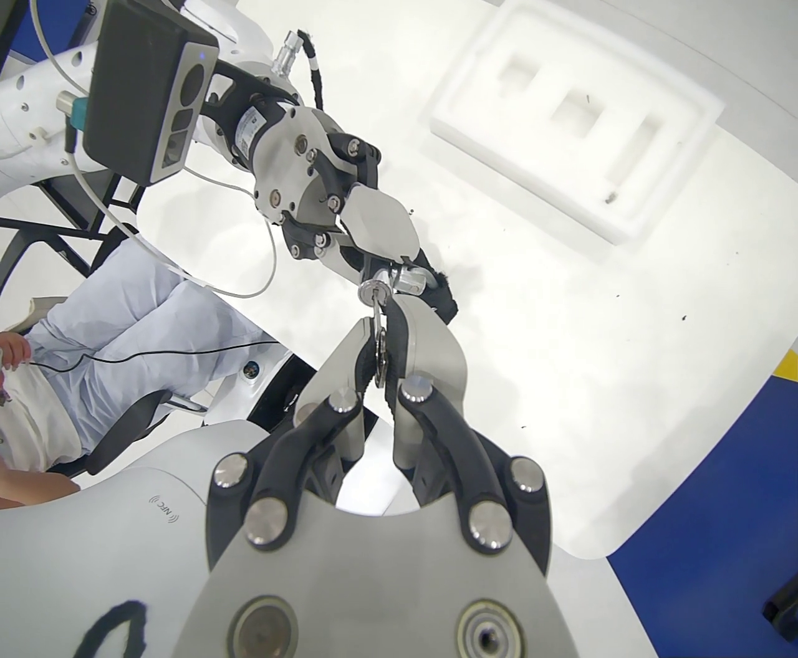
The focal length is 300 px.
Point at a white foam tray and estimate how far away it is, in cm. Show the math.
Pixel: (558, 103)
Endpoints: (529, 189), (621, 38)
Span in pixels = sqrt((621 - 529)**2 + (189 - 38)**2) = 177 px
Real span ~ 21.8 cm
Distance from the camera = focal length * real span / span in pixels = 300 * 21.8 / 177 = 36.9 cm
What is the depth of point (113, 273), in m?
0.638
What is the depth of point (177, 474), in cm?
35.6
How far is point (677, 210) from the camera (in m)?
0.362
